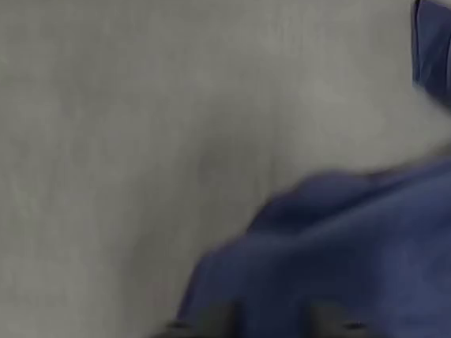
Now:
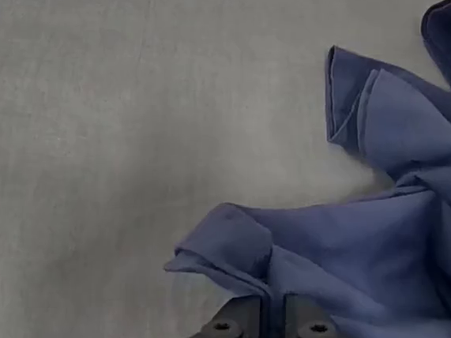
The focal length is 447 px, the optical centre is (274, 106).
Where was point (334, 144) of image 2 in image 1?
[420, 87]
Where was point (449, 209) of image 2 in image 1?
out of view
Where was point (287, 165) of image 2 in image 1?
[372, 100]
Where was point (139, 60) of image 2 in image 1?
out of view
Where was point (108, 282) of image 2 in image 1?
[187, 199]
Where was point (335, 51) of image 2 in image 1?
out of view
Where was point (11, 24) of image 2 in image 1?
out of view
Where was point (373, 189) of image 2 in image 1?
out of view
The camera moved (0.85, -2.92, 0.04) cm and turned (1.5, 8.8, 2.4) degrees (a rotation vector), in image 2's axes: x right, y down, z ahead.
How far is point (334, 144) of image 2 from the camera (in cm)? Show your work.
In image 1: (420, 87)
Lens distortion: too large to triangulate
Depth ≈ 24.6 cm
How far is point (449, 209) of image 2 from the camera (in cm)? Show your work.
In image 1: out of view, so can't triangulate
Depth ≈ 20.9 cm
